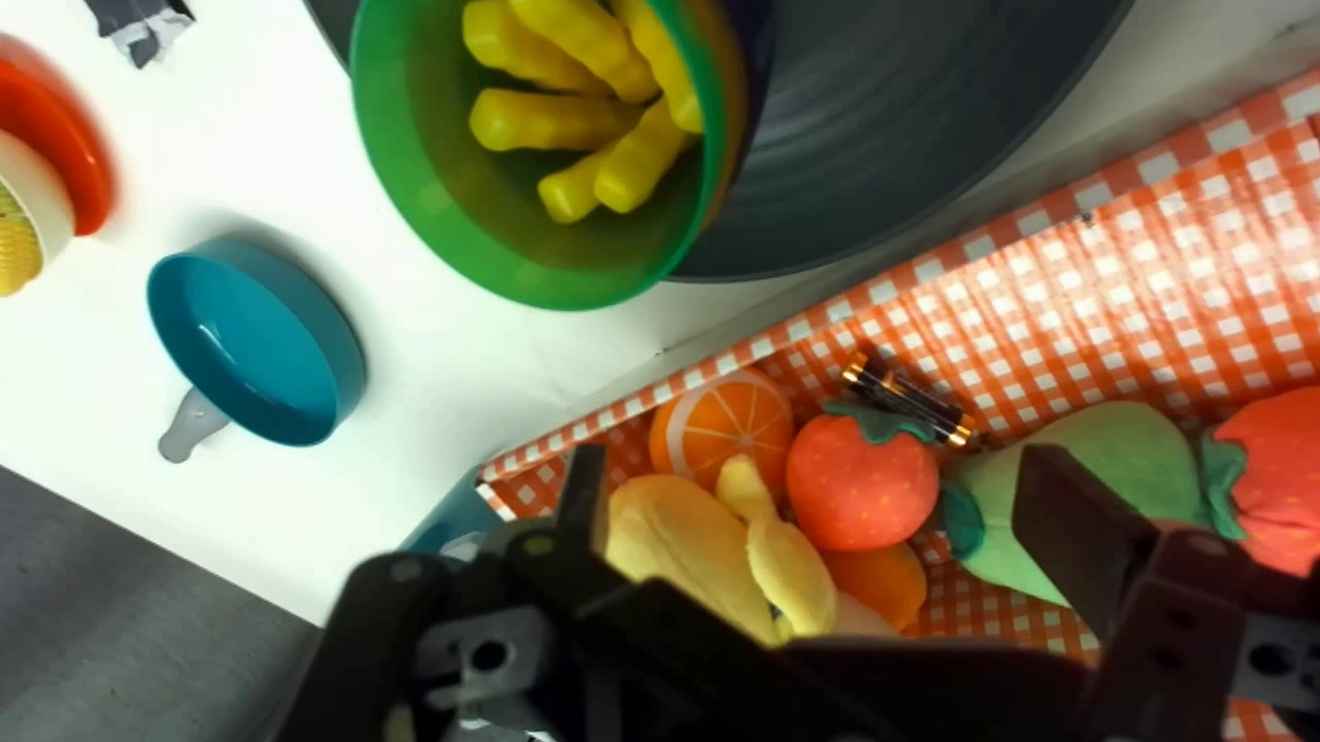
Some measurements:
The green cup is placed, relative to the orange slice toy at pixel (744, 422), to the left in this shot.
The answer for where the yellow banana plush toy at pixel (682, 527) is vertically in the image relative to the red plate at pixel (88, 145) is down.
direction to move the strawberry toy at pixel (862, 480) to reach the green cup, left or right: left
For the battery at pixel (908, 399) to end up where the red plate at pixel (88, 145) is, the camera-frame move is 14.2 inches to the left, 4.7 inches up and 3.9 inches forward.
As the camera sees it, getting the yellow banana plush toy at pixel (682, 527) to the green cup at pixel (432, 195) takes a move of 2.3 inches to the left, 3.5 inches up and 2.7 inches back.
